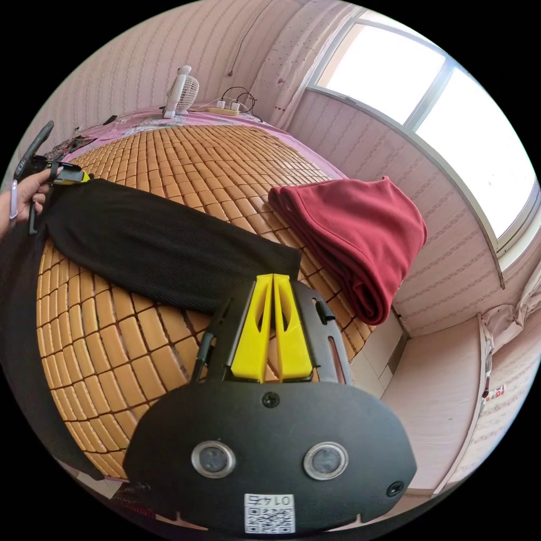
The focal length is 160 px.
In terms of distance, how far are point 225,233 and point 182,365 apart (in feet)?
0.495

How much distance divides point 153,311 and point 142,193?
190 millimetres

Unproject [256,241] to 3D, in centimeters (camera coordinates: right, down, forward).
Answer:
(-1.7, -4.4, 19.3)

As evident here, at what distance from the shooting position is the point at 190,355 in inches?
4.80

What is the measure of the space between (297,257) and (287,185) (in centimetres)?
19.6

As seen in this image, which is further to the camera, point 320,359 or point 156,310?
point 156,310

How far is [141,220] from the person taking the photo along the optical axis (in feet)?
0.512

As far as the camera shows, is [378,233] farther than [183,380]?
Yes

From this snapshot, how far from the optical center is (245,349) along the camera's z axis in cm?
6.6

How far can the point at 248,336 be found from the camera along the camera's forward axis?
0.237ft

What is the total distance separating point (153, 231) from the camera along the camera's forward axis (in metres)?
0.157

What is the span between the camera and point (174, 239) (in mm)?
163

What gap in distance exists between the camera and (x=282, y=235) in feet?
0.724

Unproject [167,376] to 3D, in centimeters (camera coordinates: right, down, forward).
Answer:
(-9.1, 8.8, 10.6)

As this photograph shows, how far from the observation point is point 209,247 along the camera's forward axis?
0.570ft

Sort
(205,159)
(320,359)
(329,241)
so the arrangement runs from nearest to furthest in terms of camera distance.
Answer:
(320,359)
(329,241)
(205,159)

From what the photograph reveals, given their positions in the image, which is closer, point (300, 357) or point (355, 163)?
point (300, 357)

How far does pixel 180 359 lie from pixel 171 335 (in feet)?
0.078

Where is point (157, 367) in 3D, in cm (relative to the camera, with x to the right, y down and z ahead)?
(-10.1, 8.2, 10.6)

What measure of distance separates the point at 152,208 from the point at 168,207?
0.080 ft

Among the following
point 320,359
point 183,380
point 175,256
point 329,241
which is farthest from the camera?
point 329,241

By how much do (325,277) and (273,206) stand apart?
0.459ft

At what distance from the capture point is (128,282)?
4.85 inches
